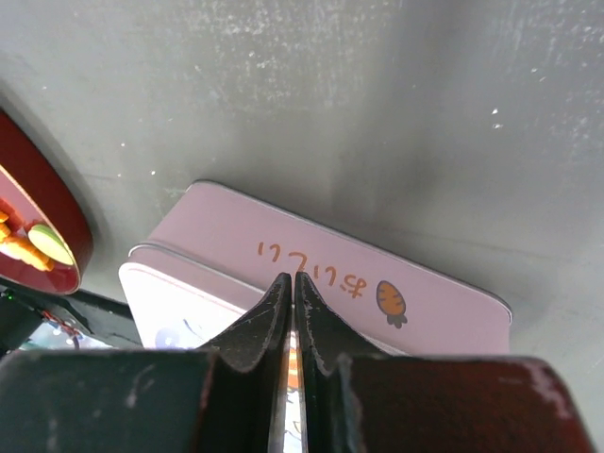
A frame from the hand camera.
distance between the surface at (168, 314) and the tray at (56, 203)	13.2 cm
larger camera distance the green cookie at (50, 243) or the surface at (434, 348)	the green cookie at (50, 243)
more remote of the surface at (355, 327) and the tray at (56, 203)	the tray at (56, 203)
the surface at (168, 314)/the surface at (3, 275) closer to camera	the surface at (168, 314)
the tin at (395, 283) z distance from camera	16.6 cm
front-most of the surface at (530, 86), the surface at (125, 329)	the surface at (530, 86)
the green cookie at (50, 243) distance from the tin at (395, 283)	29.0 cm
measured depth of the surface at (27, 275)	38.0 cm
